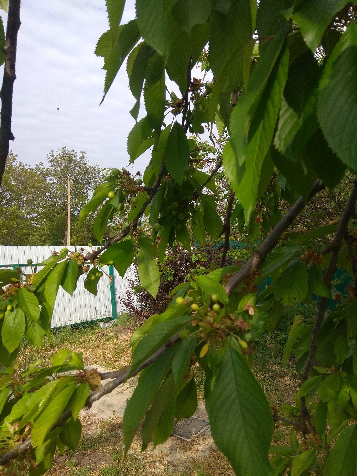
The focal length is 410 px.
Could you work out the distance between the thick branch seen at (270, 241) and pixel (177, 73)? Answer in millimeters. Return JSON. Answer: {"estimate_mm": 244}
Calculate the distance from the serrated green leaf seen at (177, 153) to the green leaf seen at (261, 135). Answer in millimeters. Return JSON. Answer: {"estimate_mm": 278}
How far into the scene is the green leaf seen at (261, 135), counting from the camera? Answer in millimeters. Return JSON. Answer: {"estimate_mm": 372}
depth from camera for the serrated green leaf seen at (177, 153)
Answer in millimeters. Return JSON. Answer: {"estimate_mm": 637}
How much further from the camera does pixel (167, 213) appear to be than pixel (215, 335)? Answer in millimeters. Return JSON. Answer: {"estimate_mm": 309}
At what distance from the camera does the thick branch seen at (270, 241) appear? Answer in millimeters. Return JSON. Answer: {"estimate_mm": 544}
the camera and pixel (177, 73) less than 330 millimeters apart? Return JSON. Answer: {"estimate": false}
